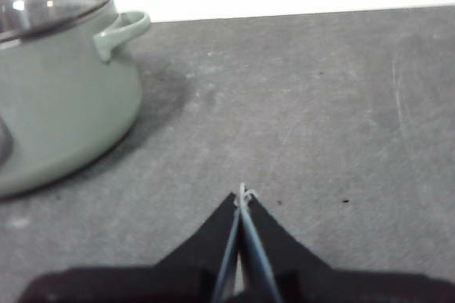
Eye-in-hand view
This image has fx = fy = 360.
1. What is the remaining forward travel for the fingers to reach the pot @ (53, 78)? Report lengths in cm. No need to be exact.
16cm
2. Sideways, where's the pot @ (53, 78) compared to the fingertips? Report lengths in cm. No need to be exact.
left 15cm
